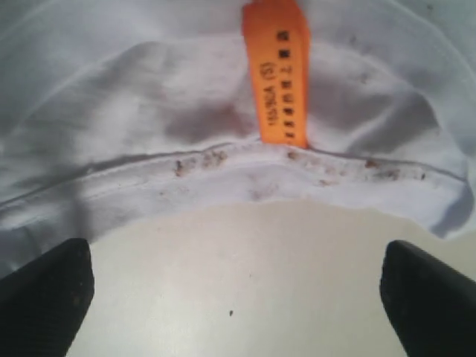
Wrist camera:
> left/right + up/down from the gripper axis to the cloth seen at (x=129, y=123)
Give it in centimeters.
You'd move 3.2 centimetres left and 4.4 centimetres up.
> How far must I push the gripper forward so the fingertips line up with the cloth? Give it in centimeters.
0.8 centimetres forward.
